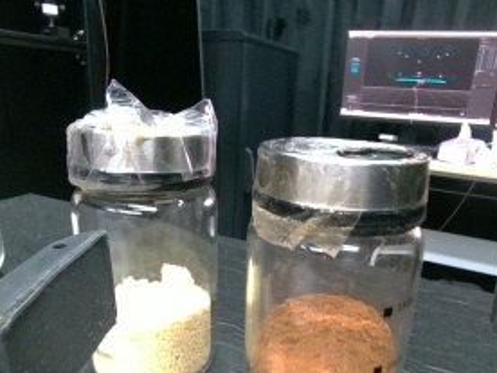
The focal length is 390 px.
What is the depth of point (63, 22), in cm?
127.2
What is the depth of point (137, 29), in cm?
137.0
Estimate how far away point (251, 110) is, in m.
1.580
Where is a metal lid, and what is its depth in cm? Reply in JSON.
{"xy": [337, 175], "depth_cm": 10.2}
